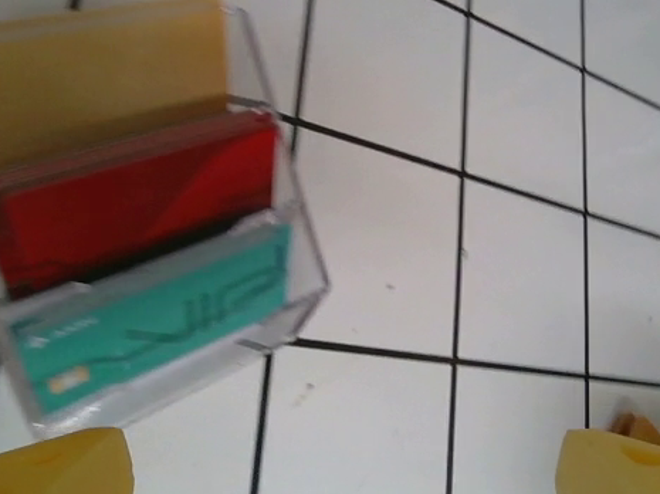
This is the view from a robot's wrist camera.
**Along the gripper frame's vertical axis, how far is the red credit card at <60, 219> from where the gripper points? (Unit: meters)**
up: 0.010 metres

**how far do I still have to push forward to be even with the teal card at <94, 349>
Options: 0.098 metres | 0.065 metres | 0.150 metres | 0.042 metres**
0.065 metres

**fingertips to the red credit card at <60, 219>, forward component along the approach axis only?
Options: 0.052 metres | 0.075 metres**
0.075 metres

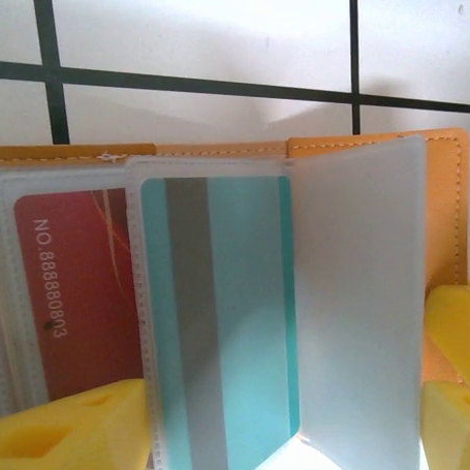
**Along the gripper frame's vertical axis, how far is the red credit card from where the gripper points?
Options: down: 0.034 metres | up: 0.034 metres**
up: 0.034 metres

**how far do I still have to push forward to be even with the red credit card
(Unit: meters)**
0.017 metres

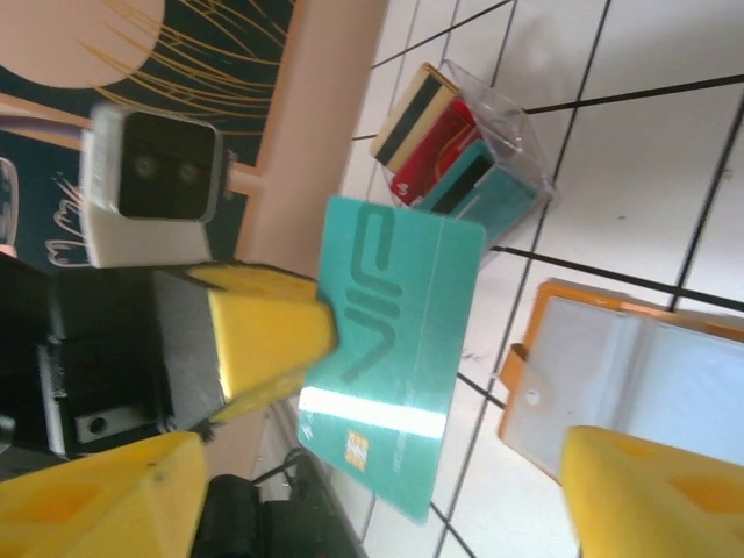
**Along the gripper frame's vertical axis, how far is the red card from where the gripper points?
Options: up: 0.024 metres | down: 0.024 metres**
up: 0.024 metres

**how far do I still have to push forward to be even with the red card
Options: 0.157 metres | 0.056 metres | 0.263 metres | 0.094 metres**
0.263 metres

